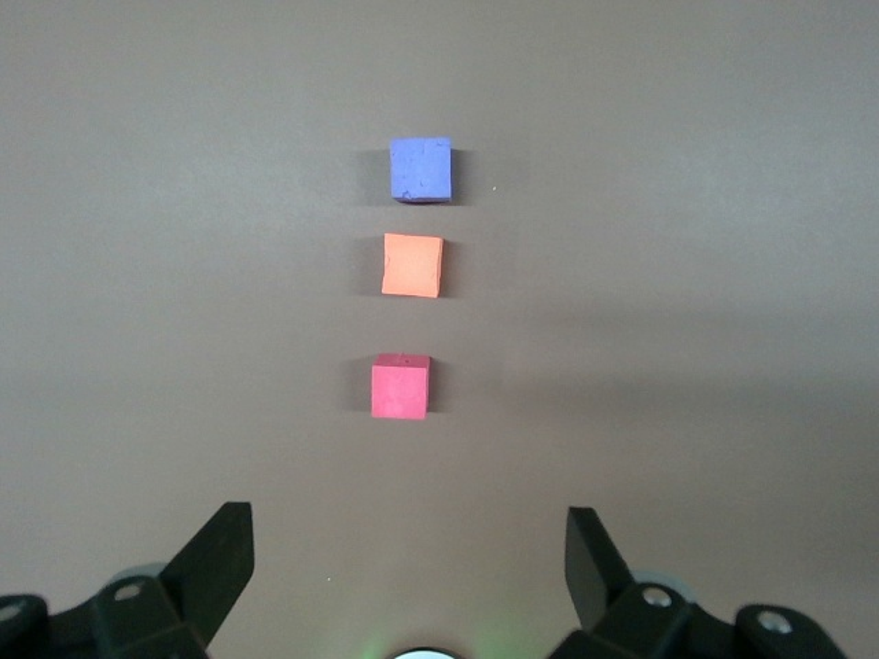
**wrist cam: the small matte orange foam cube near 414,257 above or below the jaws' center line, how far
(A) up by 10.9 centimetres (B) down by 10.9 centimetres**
(A) up by 10.9 centimetres

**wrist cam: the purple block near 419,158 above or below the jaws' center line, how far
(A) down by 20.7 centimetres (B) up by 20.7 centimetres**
(B) up by 20.7 centimetres

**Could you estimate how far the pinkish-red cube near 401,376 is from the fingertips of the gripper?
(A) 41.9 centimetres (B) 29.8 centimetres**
(A) 41.9 centimetres

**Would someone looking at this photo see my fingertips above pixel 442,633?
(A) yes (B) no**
(A) yes

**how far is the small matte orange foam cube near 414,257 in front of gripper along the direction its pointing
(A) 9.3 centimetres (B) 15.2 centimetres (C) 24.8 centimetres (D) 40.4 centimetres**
(D) 40.4 centimetres

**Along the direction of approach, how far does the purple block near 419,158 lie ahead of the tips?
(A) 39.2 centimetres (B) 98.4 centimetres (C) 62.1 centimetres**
(A) 39.2 centimetres

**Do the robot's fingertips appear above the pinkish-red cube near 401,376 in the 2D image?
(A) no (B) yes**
(A) no

